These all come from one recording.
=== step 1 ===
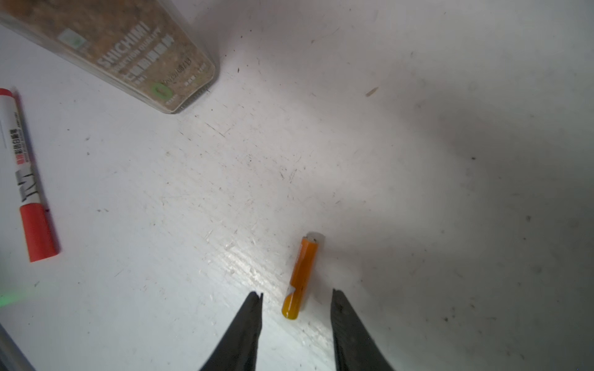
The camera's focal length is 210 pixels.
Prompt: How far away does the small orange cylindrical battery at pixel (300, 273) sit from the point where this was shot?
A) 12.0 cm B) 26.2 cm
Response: A)

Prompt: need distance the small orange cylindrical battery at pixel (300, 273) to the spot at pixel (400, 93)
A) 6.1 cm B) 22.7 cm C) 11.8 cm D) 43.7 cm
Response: C)

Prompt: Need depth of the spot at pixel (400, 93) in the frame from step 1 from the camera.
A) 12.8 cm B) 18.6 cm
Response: A)

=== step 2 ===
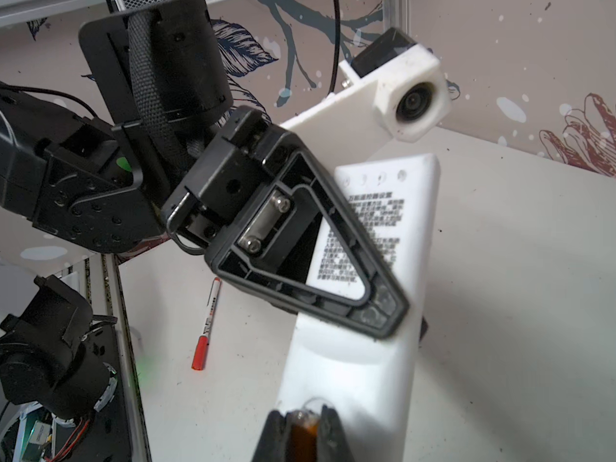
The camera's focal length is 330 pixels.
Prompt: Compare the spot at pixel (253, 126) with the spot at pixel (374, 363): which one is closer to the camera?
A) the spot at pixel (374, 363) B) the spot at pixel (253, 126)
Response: A)

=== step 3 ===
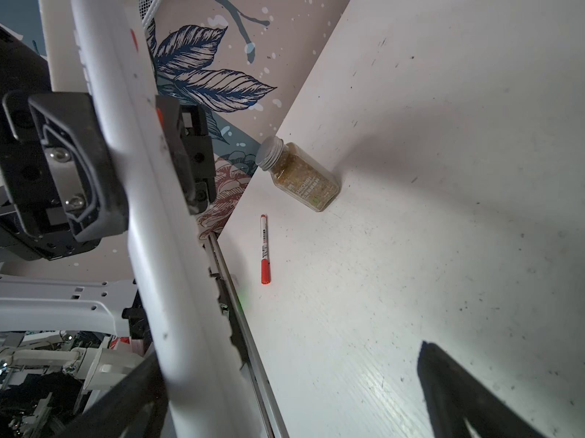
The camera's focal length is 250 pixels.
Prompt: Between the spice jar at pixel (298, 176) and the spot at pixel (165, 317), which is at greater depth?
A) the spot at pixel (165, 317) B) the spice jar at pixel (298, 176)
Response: B)

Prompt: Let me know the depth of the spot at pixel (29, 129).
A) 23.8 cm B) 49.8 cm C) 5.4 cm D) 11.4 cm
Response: D)

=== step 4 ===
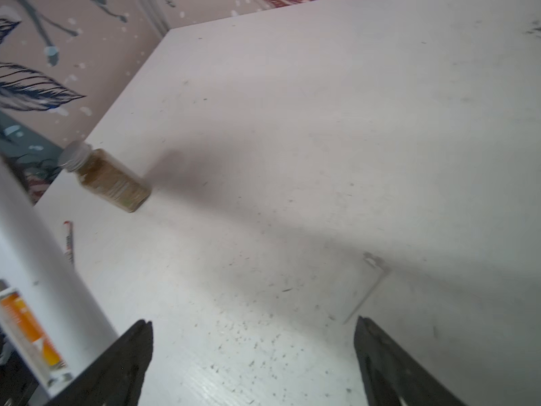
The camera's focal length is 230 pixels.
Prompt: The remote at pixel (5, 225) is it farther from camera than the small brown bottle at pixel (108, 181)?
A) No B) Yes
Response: A)

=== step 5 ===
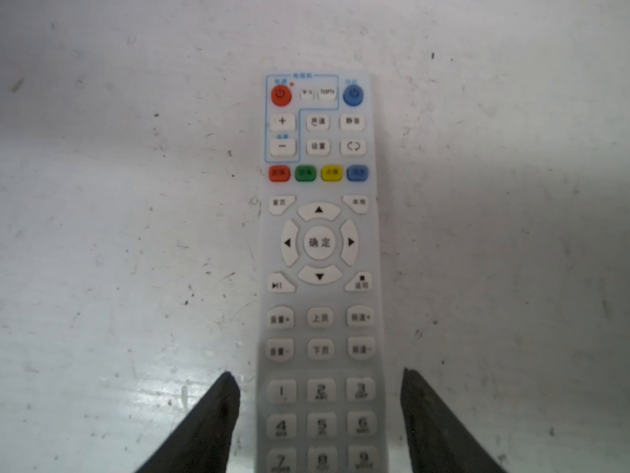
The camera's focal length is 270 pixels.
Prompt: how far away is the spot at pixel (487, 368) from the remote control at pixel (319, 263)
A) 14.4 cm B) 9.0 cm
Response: B)

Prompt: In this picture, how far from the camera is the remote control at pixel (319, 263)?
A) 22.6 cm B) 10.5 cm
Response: B)

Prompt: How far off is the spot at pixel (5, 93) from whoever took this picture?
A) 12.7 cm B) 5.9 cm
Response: A)

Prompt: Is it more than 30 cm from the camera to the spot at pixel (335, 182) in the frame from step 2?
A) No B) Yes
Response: A)

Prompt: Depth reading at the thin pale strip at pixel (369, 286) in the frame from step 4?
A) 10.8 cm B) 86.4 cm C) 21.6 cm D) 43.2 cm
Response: C)

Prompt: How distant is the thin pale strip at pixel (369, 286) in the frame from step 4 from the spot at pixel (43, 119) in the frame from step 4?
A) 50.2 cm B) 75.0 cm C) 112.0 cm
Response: B)

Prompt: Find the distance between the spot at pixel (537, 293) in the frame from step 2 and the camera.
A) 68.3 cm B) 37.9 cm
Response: B)

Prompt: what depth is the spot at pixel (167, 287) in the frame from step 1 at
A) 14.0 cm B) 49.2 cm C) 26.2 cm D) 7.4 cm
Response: A)

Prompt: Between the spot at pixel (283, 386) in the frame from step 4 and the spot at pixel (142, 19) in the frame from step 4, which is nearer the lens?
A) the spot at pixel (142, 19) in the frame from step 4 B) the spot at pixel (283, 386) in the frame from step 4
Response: B)

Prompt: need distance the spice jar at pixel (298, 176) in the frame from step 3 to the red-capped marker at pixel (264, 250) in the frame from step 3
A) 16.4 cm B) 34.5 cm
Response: A)

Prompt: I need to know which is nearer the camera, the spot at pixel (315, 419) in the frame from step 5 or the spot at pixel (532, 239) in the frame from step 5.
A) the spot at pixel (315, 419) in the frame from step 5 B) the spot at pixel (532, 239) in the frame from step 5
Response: A)

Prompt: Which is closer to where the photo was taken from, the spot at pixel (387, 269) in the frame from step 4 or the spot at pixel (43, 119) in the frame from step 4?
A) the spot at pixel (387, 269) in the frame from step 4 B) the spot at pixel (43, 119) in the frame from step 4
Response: A)

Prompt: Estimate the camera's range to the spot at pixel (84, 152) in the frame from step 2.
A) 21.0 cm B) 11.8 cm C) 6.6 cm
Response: A)

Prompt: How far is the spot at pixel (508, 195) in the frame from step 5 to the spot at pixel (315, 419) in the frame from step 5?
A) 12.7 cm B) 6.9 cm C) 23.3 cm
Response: A)

